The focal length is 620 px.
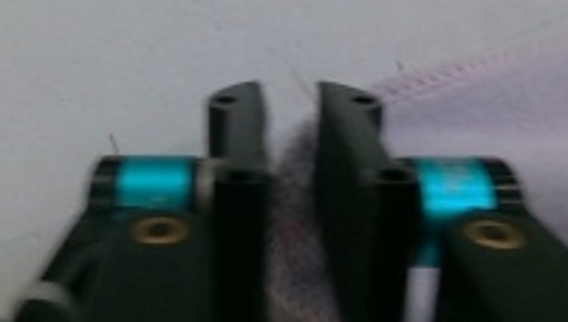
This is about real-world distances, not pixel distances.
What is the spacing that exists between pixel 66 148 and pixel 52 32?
3.3 cm

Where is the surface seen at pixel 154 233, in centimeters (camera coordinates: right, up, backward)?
(-1.5, -0.8, -6.9)

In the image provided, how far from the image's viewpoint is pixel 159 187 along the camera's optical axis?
79 mm

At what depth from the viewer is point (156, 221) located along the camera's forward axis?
70 mm

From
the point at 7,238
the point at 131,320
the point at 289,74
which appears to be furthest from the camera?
the point at 289,74

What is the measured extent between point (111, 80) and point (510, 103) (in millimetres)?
83

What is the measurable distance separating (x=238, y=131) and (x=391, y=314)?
0.031 metres

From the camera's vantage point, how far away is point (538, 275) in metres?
0.066

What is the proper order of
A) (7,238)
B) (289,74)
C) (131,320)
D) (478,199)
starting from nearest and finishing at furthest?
(131,320), (478,199), (7,238), (289,74)

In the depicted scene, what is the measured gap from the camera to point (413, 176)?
7.8cm

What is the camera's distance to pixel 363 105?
0.093 meters

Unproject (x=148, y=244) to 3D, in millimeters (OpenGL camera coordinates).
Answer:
(-15, -9, -66)

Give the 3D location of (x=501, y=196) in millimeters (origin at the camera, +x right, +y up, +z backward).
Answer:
(27, -4, -80)

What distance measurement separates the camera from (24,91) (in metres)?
0.132

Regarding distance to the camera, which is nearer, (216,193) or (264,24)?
(216,193)

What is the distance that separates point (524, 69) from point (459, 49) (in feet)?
0.076

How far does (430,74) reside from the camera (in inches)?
4.90

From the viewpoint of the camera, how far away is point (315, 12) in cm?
14.7

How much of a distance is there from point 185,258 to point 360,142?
1.23 inches

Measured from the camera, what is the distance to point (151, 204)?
7.9 centimetres

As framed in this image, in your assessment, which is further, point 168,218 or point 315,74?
point 315,74

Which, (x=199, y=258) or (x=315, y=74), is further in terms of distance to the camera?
(x=315, y=74)
